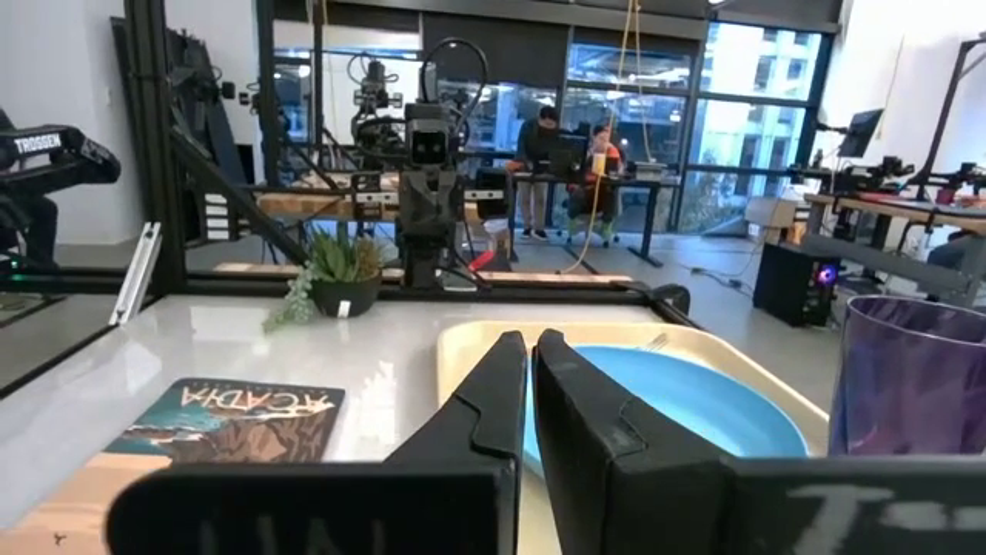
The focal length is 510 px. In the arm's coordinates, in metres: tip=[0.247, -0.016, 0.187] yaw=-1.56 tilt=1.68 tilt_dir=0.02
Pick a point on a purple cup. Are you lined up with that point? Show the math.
Purple cup: at (909, 406)
Spot straight below the gripper: below the image
Error right in the image ≈ 0.249 m
Error up in the image ≈ 0.166 m
Image right, in the arm's axes = (cos(yaw), sin(yaw)) = (cos(-1.56), sin(-1.56)) = (0.011, -1.000)
Image up, in the arm's axes = (-sin(yaw), cos(yaw)) = (1.000, 0.011)
Move = error right × image right + error up × image up = 0.249 × (0.011, -1.000) + 0.166 × (1.000, 0.011) = (0.169, -0.247) m
New position = tip + move = (0.247, -0.016) + (0.169, -0.247) = (0.416, -0.263) m
Length of the move = √(0.169² + (-0.247)²) = 0.299 m
Lined up (within 0.02 m)? 0.299 ≥ 0.02, so no
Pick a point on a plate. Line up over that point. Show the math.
Plate: at (700, 398)
Spot straight below the gripper: below the image
Error right in the image ≈ 0.212 m
Error up in the image ≈ 0.344 m
Image right, in the arm's axes = (cos(yaw), sin(yaw)) = (cos(-1.56), sin(-1.56)) = (0.011, -1.000)
Image up, in the arm's axes = (-sin(yaw), cos(yaw)) = (1.000, 0.011)
Move = error right × image right + error up × image up = 0.212 × (0.011, -1.000) + 0.344 × (1.000, 0.011) = (0.346, -0.208) m
New position = tip + move = (0.247, -0.016) + (0.346, -0.208) = (0.593, -0.224) m
Length of the move = √(0.346² + (-0.208)²) = 0.404 m
Already lined up (within 0.02 m)? 0.404 ≥ 0.02, so no
